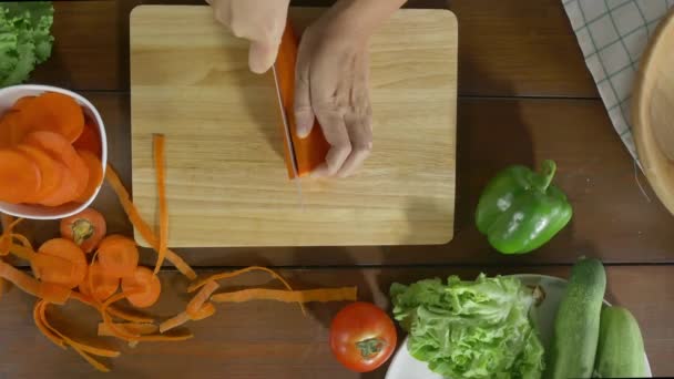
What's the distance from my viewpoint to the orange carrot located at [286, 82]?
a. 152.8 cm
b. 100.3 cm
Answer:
b. 100.3 cm
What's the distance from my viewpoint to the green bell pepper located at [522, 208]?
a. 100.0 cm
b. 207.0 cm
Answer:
a. 100.0 cm
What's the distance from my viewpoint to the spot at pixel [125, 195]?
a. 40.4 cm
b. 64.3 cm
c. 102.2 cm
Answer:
c. 102.2 cm
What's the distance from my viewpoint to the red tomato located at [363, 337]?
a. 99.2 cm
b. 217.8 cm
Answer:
a. 99.2 cm
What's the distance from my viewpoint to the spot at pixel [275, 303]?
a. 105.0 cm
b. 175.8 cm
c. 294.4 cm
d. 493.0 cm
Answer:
a. 105.0 cm
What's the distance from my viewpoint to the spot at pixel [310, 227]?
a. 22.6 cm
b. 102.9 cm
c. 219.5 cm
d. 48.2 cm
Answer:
b. 102.9 cm
